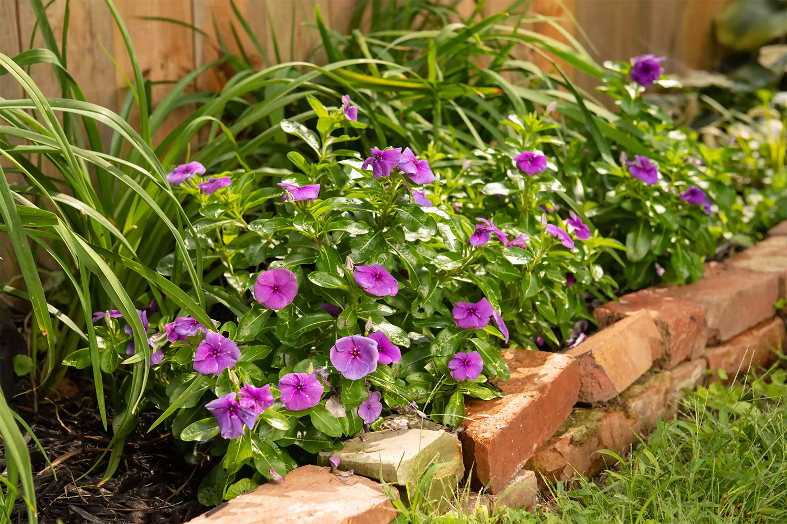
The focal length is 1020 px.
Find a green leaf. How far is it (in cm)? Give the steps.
Location: (308, 324)
Endpoints: (285, 335), (330, 315)
Size in the image = sqrt((330 - 285)**2 + (335 - 315)**2) = 49 px
Physical size ~ 4.0 cm
Distance = focal length * physical size / size in the image = 1020 * 4.0 / 49 = 83.3 cm
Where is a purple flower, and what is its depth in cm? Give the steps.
Location: (355, 356)
Endpoints: (330, 357), (379, 354)
Size in the image = sqrt((379 - 330)**2 + (357 - 354)**2) = 49 px
Physical size ~ 3.8 cm
Distance = focal length * physical size / size in the image = 1020 * 3.8 / 49 = 79.1 cm
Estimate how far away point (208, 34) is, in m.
1.199
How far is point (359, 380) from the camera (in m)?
0.828
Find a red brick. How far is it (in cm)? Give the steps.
Location: (518, 415)
Endpoints: (470, 483), (563, 356)
Size in the image = sqrt((563 - 470)**2 + (483 - 356)**2) = 157 px
Physical size ~ 14.0 cm
Distance = focal length * physical size / size in the image = 1020 * 14.0 / 157 = 91.0 cm
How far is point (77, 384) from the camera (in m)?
0.990
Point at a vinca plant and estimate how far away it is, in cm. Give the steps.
Location: (350, 300)
Endpoints: (106, 371), (582, 221)
Size in the image = sqrt((582 - 106)**2 + (371 - 221)**2) = 499 px
Physical size ~ 42.9 cm
Distance = focal length * physical size / size in the image = 1020 * 42.9 / 499 = 87.7 cm
